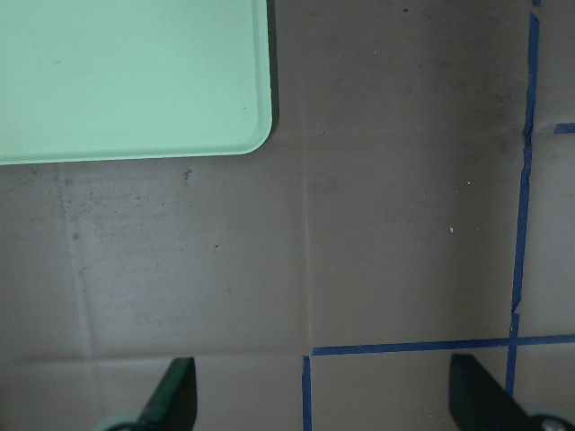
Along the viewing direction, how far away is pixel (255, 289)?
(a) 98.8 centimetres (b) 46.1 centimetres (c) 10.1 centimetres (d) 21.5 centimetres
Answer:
b
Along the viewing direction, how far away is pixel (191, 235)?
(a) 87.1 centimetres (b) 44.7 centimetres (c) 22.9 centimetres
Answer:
b
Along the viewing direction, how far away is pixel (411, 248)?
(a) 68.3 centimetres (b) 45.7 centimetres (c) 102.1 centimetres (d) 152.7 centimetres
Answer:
b
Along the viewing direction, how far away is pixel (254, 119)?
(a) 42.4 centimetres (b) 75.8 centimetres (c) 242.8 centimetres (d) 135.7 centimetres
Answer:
a
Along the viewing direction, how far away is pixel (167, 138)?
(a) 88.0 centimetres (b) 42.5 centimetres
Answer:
b
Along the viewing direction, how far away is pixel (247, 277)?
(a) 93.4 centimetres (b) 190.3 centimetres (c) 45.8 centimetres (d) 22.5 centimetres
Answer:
c
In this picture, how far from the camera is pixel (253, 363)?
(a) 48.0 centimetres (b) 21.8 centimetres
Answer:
a
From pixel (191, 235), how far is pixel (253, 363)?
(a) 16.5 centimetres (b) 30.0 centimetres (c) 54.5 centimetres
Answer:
a
